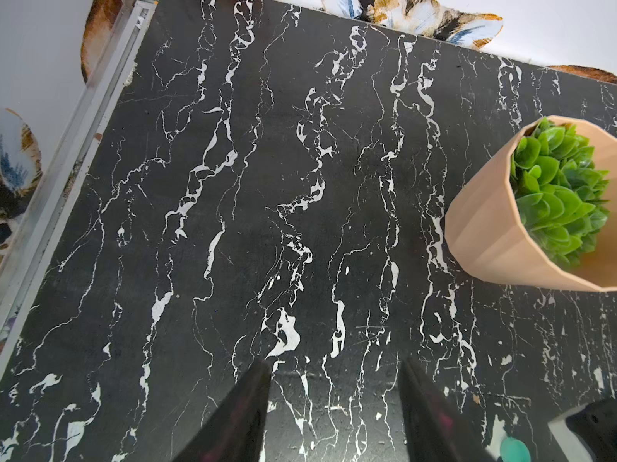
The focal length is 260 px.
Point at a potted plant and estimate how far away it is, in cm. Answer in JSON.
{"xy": [588, 243], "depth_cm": 20.8}
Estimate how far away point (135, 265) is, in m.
0.254
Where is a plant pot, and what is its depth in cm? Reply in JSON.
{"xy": [493, 248], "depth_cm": 21.8}
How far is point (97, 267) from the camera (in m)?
0.249
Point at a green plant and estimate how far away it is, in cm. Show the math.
Pixel: (558, 184)
Edge pixels: (519, 141), (598, 231)
Span in pixels = √((598 − 519)² + (231 − 141)²) = 120 px
Actual span ≈ 9.4 cm
Depth = focal length × actual span ÷ span in pixels = 260 × 9.4 ÷ 120 = 20.4 cm
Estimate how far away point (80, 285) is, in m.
0.243
